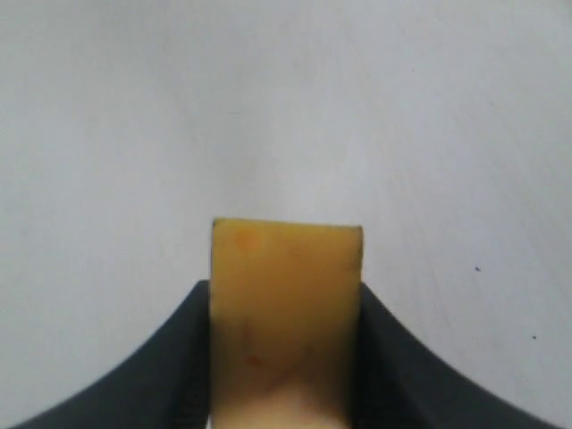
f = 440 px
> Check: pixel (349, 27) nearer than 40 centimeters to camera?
yes
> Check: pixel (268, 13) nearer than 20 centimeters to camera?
no
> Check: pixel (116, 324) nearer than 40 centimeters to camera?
yes
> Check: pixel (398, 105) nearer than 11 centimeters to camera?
no
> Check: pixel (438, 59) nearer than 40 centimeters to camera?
yes
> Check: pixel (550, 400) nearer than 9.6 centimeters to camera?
no
